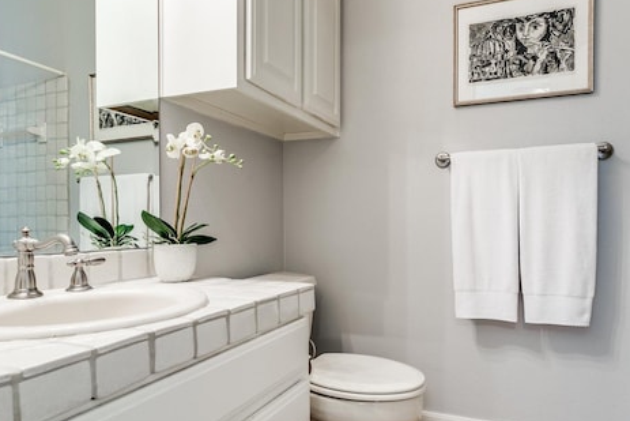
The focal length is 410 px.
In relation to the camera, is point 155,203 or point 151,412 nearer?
point 151,412

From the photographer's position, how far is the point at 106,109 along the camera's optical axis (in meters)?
1.30

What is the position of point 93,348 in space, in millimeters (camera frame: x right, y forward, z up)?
(-291, 561, -183)

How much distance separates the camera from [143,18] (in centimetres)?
137

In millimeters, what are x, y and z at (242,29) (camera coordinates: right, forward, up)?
(-212, 1278, 543)

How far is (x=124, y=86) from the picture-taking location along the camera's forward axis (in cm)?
134

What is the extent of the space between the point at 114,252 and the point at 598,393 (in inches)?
70.6

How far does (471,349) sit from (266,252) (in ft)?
3.33

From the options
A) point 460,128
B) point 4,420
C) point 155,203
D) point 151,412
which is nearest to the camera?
point 4,420

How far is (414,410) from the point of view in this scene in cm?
134

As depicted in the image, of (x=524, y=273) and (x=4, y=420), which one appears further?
(x=524, y=273)

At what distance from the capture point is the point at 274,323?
0.95m

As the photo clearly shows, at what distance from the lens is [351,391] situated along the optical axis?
52.0 inches

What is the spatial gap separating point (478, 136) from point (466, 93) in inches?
7.6

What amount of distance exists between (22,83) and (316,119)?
0.99 metres

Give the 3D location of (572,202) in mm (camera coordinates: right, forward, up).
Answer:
(967, 1450, 30)

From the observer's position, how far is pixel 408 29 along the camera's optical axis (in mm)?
1834

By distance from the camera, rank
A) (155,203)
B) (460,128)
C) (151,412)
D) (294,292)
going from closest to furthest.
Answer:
1. (151,412)
2. (294,292)
3. (155,203)
4. (460,128)

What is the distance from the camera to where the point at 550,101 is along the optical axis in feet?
5.15

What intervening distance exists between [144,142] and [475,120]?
1.28 metres

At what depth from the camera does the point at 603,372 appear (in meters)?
1.46

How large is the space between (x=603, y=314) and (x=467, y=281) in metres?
0.52

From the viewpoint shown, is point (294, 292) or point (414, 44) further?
point (414, 44)
